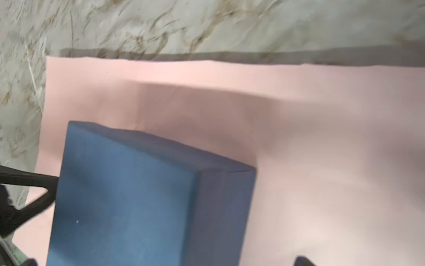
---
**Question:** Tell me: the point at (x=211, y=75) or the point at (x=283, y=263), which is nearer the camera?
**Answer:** the point at (x=283, y=263)

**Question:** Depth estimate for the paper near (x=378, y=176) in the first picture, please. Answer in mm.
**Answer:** 151 mm

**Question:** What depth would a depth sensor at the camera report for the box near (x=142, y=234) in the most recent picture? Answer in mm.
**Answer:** 135 mm

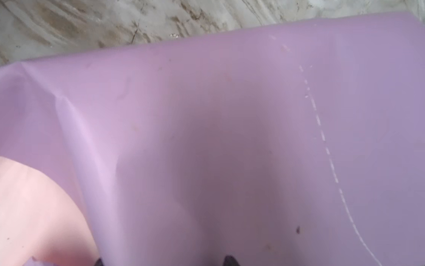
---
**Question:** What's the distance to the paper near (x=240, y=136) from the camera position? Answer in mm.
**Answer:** 102 mm

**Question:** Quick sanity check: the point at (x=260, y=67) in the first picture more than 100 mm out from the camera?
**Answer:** yes

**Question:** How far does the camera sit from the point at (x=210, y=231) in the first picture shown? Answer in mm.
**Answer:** 140 mm

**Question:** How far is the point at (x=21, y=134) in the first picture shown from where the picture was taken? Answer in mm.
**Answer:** 414 mm

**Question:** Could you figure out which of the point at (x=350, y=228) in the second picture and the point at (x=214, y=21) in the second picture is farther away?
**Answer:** the point at (x=214, y=21) in the second picture

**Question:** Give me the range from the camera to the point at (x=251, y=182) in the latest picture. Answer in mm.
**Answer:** 105 mm

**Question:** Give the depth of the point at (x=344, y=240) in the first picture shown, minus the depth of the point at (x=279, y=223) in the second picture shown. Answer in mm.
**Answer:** 45 mm

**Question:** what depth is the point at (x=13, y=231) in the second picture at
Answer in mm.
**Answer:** 115 mm

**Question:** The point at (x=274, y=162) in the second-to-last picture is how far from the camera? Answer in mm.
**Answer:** 178 mm

